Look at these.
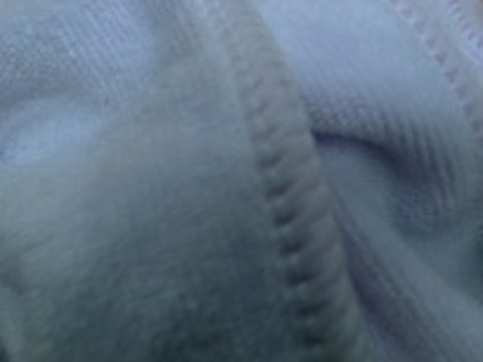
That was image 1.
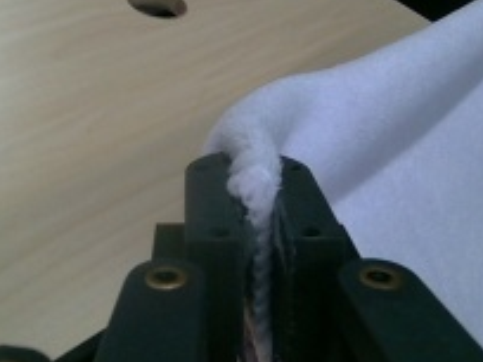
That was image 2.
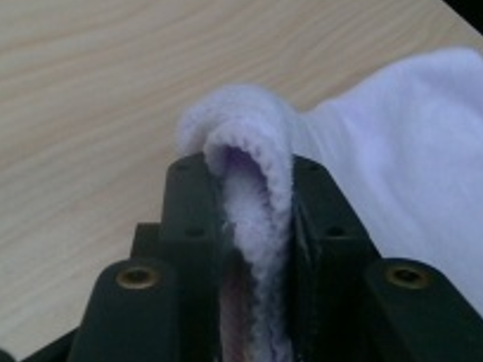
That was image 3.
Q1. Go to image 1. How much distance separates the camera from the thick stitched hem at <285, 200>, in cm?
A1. 6.7 cm.

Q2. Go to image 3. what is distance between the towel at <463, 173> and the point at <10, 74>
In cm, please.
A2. 25.3 cm.

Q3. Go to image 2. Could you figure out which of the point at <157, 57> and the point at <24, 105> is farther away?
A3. The point at <157, 57>.

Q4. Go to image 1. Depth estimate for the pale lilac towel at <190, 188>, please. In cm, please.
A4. 6.7 cm.

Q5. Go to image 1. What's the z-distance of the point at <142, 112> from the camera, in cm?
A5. 7.2 cm.

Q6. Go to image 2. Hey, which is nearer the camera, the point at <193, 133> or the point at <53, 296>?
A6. The point at <53, 296>.

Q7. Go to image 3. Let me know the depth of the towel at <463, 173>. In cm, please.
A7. 31.2 cm.

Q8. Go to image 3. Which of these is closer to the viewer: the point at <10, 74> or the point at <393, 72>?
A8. The point at <10, 74>.

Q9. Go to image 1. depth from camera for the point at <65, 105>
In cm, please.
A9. 7.6 cm.

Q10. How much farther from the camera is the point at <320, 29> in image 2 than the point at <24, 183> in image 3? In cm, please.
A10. 25.5 cm.

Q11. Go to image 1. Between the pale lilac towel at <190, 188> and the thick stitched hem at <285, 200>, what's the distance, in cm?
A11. 1.2 cm.

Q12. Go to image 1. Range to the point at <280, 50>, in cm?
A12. 7.3 cm.

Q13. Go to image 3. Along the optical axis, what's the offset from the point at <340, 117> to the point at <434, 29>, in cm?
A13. 14.1 cm.

